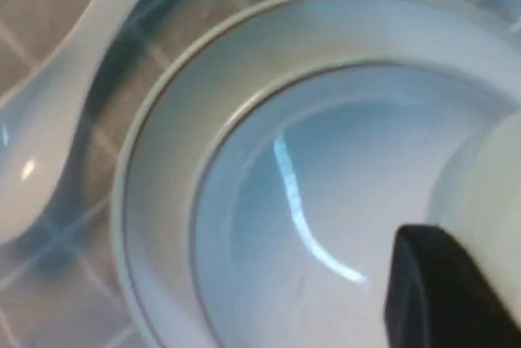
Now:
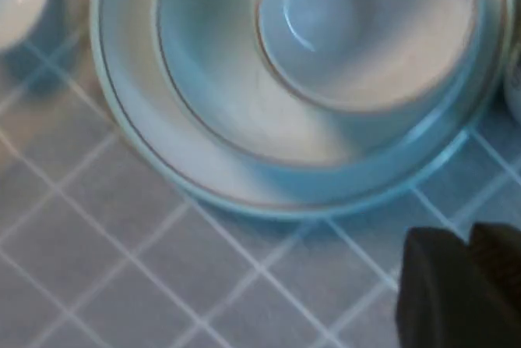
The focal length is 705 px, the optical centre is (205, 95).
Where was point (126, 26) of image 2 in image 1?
[148, 210]
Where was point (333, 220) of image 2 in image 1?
out of view
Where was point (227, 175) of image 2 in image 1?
out of view
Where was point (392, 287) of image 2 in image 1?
out of view
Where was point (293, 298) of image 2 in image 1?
out of view
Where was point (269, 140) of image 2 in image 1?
out of view
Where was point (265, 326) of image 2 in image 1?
out of view
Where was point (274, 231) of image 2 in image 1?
out of view
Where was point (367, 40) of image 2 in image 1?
hidden
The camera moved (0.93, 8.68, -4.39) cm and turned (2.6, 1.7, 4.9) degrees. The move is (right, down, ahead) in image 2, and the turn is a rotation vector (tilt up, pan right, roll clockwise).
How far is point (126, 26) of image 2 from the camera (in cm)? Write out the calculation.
Match in image 1: (148, 210)
Lens distortion: small
Corrected for the turn = (148, 210) rotated by (-2.6, -1.7, -4.9) degrees = (138, 249)
Parallax in y = 249 - 26 = 223 px
Pixels from centre = 249 - 95 = 154 px
Depth = (focal length * move down - pixels from centre * move ahead) / parallax = (705 * 8.68 - 154 * (-4.39)) / 223 = (6119.4 - (-676.06)) / 223 = 6795.46 / 223 = 30.5 cm
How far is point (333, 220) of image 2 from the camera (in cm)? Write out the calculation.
Match in image 1: out of view, so can't triangulate
Depth: about 33.3 cm
